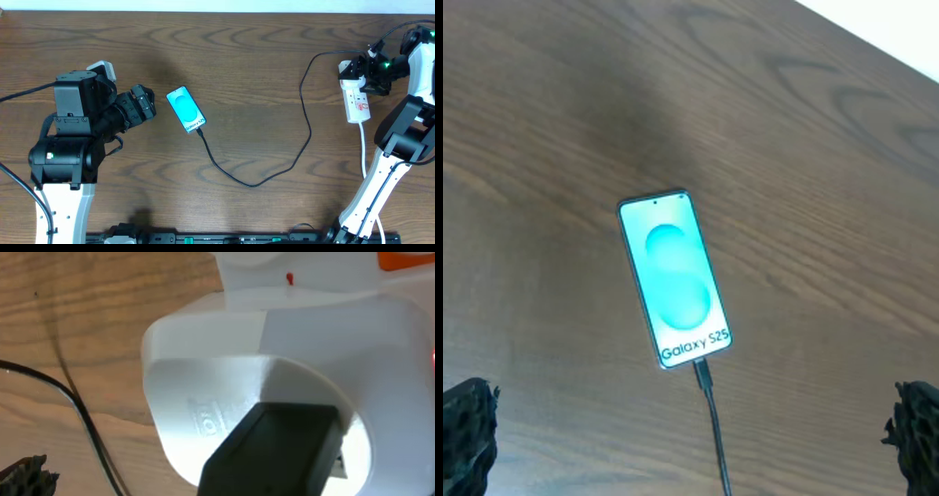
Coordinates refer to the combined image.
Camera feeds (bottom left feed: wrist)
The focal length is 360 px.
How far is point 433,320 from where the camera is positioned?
0.272ft

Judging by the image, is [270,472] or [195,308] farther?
[195,308]

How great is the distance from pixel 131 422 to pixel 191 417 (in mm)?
125

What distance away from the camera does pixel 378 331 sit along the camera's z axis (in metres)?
0.064

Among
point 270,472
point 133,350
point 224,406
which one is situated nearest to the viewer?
point 270,472

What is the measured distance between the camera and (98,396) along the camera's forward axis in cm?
20.7

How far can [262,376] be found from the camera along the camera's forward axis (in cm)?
7.0

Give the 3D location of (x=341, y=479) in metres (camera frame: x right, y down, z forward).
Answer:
(0.024, 0.020, 0.073)

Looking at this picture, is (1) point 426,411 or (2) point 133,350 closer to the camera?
(1) point 426,411

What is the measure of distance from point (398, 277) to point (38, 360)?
20.8 centimetres

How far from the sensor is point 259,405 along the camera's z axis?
71mm

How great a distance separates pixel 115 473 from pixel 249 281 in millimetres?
181

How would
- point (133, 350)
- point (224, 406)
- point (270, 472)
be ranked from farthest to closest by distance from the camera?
1. point (133, 350)
2. point (224, 406)
3. point (270, 472)

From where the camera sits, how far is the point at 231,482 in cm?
5.2

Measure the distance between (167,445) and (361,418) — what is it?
5.1 cm

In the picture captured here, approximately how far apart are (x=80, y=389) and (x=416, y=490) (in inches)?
7.34

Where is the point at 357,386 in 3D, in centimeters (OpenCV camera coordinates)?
(2.4, 0.2, 6.3)

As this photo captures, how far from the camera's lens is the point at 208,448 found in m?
0.089

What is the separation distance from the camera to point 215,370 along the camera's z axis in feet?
0.248

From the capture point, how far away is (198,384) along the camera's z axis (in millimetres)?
80

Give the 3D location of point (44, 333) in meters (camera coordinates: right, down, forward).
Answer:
(-0.101, -0.023, 0.207)

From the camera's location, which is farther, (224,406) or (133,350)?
(133,350)
